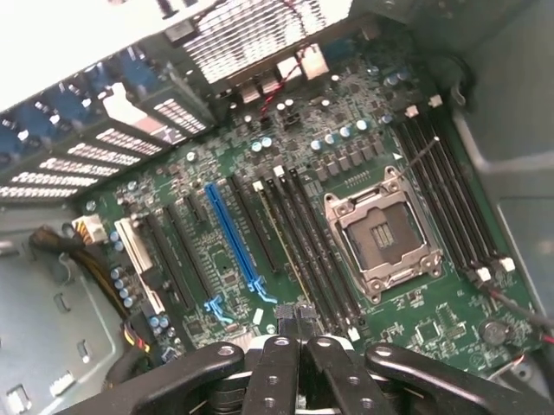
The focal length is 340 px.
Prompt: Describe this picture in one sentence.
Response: A black robotic gripper reaches into an open metal computer case that holds a green circuit board with slots, cables and small electronic parts.

Prompt: Measure how much further back point <353, 329> is relative to point <273, 40>. Use centimetres.
Response: 4.6 centimeters.

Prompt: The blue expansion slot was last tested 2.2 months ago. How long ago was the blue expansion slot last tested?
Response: 2.2 months ago

Prompt: I want the depth gap: how far behind point <370, 399> is point <474, 124>? Use centimetres.
Response: 19.2 centimeters.

Prompt: Give the 3D distance separating point <378, 127> and the point at <380, 234>. Use centimetres.
Response: 9.1 centimeters.

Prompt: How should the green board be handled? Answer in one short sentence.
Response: Hold it by its edges and avoid touching the contacts or small parts.

Prompt: I'd like to know which is nearer the camera: the point at <380, 234> or point <526, 136>.
Response: Point <526, 136>.

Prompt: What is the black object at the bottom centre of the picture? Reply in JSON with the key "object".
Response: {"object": "robot gripper"}

